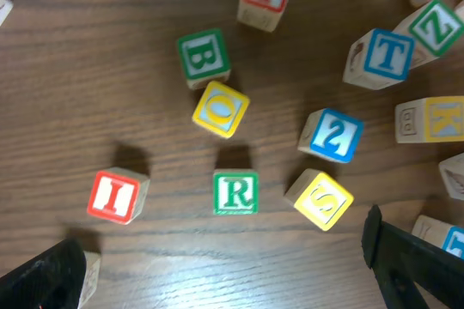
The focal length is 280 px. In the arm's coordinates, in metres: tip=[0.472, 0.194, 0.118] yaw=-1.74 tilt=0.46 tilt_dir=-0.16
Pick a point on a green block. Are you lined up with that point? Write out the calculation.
Green block: at (235, 184)
Going straight down, the gripper lands at: (218, 210)
Error right in the picture ~ 0.011 m
Error up in the picture ~ 0.017 m
Picture right, in the arm's axes = (cos(yaw), sin(yaw)) = (cos(-1.74), sin(-1.74)) = (-0.168, -0.986)
Picture up, in the arm's axes = (-sin(yaw), cos(yaw)) = (0.986, -0.168)
Move = error right * picture right + error up * picture up = 0.011 * (-0.168, -0.986) + 0.017 * (0.986, -0.168) = (0.015, -0.014) m
New position = tip + move = (0.472, 0.194) + (0.015, -0.014) = (0.487, 0.180) m
Distance to move = sqrt(0.015**2 + (-0.014)**2) = 0.021 m
Lined up (within 0.02 m)? 0.021 >= 0.02, so no
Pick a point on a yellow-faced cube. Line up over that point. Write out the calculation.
Yellow-faced cube: at (221, 110)
Going straight down, the gripper lands at: (218, 210)
Error right in the picture ~ 0.002 m
Error up in the picture ~ 0.066 m
Picture right, in the arm's axes = (cos(yaw), sin(yaw)) = (cos(-1.74), sin(-1.74)) = (-0.168, -0.986)
Picture up, in the arm's axes = (-sin(yaw), cos(yaw)) = (0.986, -0.168)
Move = error right * picture right + error up * picture up = 0.002 * (-0.168, -0.986) + 0.066 * (0.986, -0.168) = (0.065, -0.013) m
New position = tip + move = (0.472, 0.194) + (0.065, -0.013) = (0.537, 0.181) m
Distance to move = sqrt(0.065**2 + (-0.013)**2) = 0.066 m
Lined up before moving (within 0.02 m)? 0.066 >= 0.02, so no
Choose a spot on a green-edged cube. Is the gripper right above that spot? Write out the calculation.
Green-edged cube: at (201, 46)
Going straight down, the gripper lands at: (218, 210)
Error right in the picture ~ -0.012 m
Error up in the picture ~ 0.108 m
Picture right, in the arm's axes = (cos(yaw), sin(yaw)) = (cos(-1.74), sin(-1.74)) = (-0.168, -0.986)
Picture up, in the arm's axes = (-sin(yaw), cos(yaw)) = (0.986, -0.168)
Move = error right * picture right + error up * picture up = -0.012 * (-0.168, -0.986) + 0.108 * (0.986, -0.168) = (0.109, -0.006) m
New position = tip + move = (0.472, 0.194) + (0.109, -0.006) = (0.581, 0.188) m
Distance to move = sqrt(0.109**2 + (-0.006)**2) = 0.109 m
Lined up (within 0.02 m)? 0.109 >= 0.02, so no
